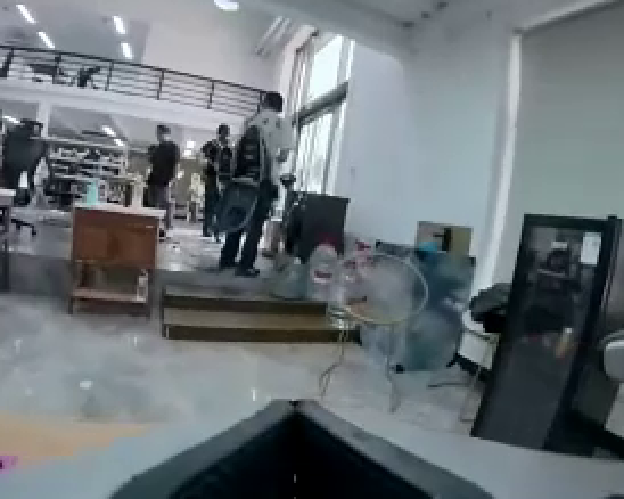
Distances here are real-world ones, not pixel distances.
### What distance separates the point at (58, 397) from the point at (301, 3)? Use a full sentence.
The distance of the point at (58, 397) from the point at (301, 3) is about 328 cm.

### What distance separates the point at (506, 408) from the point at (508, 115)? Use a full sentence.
The distance of the point at (506, 408) from the point at (508, 115) is about 203 cm.

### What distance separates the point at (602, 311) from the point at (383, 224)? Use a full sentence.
The distance of the point at (602, 311) from the point at (383, 224) is about 252 cm.

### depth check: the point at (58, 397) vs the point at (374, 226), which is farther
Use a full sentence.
Between the point at (58, 397) and the point at (374, 226), the one lying at greater depth is the point at (374, 226).

